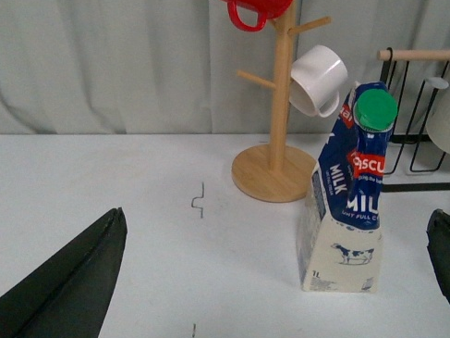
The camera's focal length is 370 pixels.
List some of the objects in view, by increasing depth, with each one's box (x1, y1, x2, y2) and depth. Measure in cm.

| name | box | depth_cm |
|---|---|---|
| milk carton | [297, 82, 397, 293] | 30.5 |
| white mug | [289, 45, 348, 118] | 45.1 |

